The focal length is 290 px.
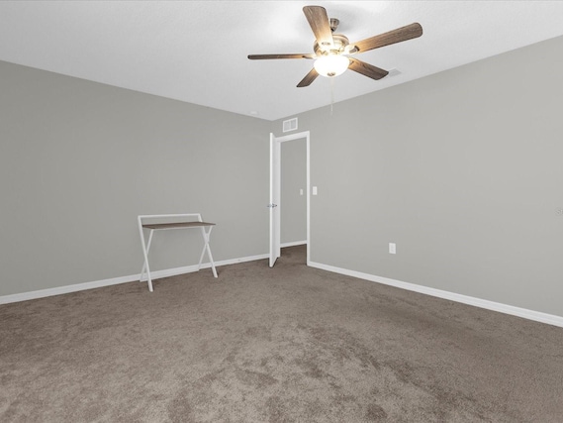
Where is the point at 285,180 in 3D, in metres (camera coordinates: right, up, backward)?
(0.08, 0.67, -6.31)

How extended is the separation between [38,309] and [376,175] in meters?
3.88

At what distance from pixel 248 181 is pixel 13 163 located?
290 centimetres

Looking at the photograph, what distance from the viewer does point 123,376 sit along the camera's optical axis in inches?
66.4

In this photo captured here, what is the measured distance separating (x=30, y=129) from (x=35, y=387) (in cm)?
261

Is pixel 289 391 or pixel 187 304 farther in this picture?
pixel 187 304

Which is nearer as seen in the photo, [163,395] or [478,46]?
[163,395]

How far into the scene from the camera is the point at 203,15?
2.15 m

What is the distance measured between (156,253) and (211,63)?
244cm

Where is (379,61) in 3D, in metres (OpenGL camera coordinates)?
(0.97, 1.49, -2.90)

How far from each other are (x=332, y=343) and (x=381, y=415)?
72 cm

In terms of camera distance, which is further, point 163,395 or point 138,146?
point 138,146

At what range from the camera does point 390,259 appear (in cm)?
355

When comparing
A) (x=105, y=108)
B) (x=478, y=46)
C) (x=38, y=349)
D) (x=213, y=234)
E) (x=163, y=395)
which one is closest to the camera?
(x=163, y=395)

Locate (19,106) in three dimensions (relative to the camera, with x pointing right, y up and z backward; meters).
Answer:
(-2.67, 1.07, -2.91)

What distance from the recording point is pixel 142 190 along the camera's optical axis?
373 centimetres

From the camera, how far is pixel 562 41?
2.43 metres

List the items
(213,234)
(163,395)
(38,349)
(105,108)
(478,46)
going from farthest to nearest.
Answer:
(213,234)
(105,108)
(478,46)
(38,349)
(163,395)

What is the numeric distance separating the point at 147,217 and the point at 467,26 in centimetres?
382

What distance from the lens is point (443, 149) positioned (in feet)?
10.2

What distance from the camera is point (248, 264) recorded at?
4559 mm

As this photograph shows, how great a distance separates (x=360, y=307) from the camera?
2.83 metres

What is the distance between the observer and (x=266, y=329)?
2.33 m
